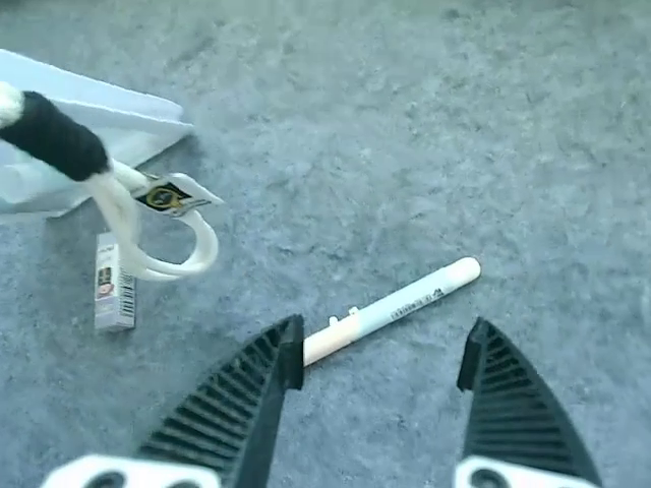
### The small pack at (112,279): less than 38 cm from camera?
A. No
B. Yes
B

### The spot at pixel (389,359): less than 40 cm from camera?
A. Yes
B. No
A

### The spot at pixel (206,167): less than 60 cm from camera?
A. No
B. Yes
B

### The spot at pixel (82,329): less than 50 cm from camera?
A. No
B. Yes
B

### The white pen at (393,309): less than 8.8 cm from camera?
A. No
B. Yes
A

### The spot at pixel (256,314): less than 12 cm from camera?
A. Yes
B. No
B

